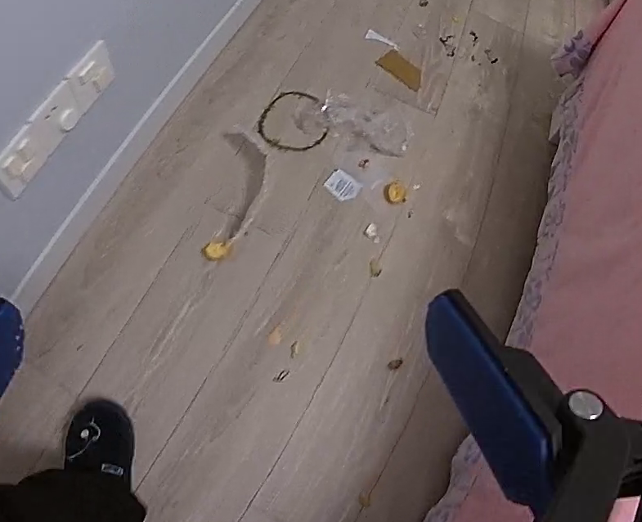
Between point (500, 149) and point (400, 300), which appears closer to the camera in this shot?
point (400, 300)

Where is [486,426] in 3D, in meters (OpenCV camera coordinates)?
(0.037, 0.037, 0.101)

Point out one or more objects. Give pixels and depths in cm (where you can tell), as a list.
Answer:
- pale curved strip (249, 173): 92.7 cm
- small white label (343, 186): 94.5 cm
- dark ring (294, 132)

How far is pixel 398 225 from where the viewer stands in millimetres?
932

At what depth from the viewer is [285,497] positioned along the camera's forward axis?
74.7 cm

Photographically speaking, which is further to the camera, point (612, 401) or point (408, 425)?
point (408, 425)

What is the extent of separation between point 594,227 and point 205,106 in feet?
2.514

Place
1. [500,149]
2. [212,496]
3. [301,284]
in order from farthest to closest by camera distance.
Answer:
[500,149] → [301,284] → [212,496]

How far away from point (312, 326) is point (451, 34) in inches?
31.62

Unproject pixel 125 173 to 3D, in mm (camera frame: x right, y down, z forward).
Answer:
(-371, -163, 885)

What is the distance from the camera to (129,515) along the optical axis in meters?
0.610

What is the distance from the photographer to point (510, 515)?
51.5 cm

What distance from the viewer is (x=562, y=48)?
0.898 meters

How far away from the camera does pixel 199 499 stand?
28.54 inches

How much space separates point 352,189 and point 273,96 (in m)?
0.263

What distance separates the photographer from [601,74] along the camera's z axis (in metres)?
0.800

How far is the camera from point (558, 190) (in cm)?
88.0

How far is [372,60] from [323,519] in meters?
0.939
